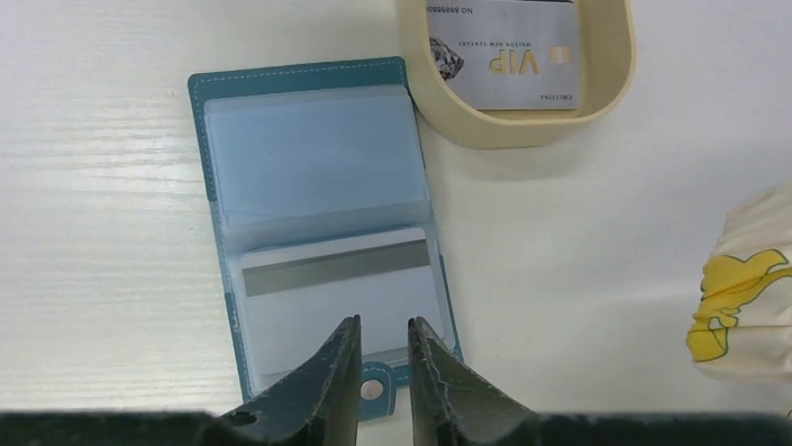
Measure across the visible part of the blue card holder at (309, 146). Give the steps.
Real span ≈ 10.2 cm
Edge pixels: (219, 259), (434, 220)
Span in pixels = sqrt((434 - 219)^2 + (259 - 220)^2) = 219 px
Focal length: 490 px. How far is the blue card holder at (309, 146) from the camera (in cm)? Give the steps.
Depth = focal length * real span / span in pixels = 490 * 10.2 / 219 = 22.8 cm
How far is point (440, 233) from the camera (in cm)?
24.3
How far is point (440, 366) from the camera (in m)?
0.101
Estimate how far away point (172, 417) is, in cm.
3.4
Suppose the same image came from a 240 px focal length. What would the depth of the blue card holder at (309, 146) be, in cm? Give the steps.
Depth = focal length * real span / span in pixels = 240 * 10.2 / 219 = 11.2 cm
